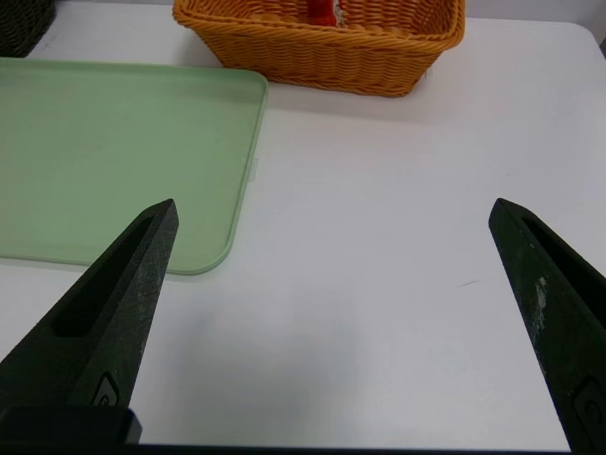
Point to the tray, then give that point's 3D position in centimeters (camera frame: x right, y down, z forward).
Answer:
(66,139), at (-24.9, -9.3, 42.5)

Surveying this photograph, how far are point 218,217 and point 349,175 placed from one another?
0.430 feet

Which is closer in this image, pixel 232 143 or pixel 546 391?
pixel 546 391

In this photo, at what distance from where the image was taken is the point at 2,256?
13.63 inches

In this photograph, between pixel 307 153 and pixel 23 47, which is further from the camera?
pixel 23 47

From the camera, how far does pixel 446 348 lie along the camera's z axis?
0.301 metres

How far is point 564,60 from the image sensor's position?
499mm

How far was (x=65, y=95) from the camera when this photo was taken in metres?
0.465

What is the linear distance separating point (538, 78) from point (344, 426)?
0.445 m

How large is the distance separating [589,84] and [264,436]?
50.8 cm

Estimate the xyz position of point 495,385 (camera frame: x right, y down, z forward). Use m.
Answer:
(0.134, 0.111, 0.286)

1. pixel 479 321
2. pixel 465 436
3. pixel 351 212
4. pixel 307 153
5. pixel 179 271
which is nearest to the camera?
pixel 465 436

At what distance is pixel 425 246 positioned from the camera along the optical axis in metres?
0.352

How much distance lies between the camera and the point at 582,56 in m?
0.503

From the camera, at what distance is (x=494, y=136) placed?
42.5 centimetres

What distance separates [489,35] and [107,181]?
496mm

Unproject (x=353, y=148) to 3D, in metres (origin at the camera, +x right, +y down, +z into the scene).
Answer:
(0.051, -0.080, 0.417)

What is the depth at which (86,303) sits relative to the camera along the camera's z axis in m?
0.081
